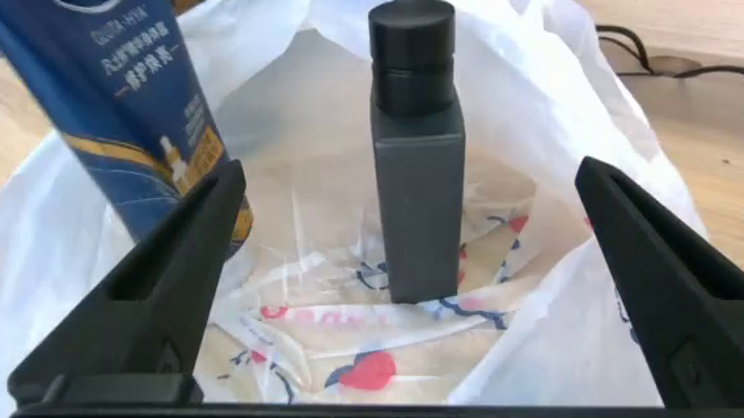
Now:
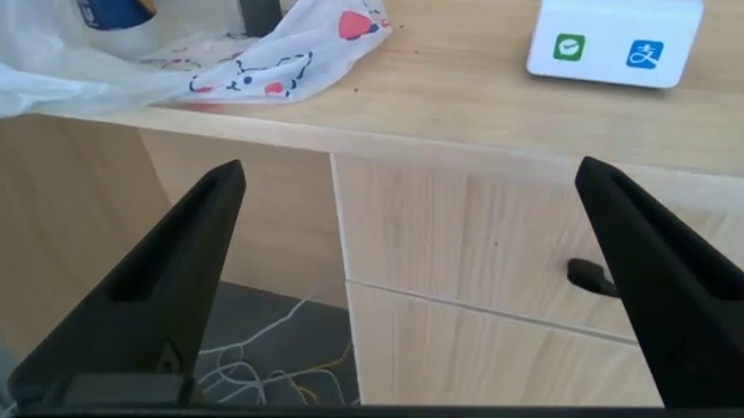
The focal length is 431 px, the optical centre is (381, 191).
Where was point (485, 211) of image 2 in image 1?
out of view
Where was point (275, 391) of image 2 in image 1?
out of view
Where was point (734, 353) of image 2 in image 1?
on the gripper
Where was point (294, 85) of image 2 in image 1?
out of view
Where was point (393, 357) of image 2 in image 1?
out of view
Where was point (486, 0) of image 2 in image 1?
out of view
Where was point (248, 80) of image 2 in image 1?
out of view
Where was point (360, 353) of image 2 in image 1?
out of view
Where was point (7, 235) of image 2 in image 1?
hidden
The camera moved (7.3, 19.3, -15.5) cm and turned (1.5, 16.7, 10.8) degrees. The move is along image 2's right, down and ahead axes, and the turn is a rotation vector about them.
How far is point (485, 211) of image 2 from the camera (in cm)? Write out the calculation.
In image 1: out of view, so can't triangulate
Depth ≈ 25.3 cm
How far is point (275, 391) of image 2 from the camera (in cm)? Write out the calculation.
In image 1: out of view, so can't triangulate
Depth ≈ 108.8 cm
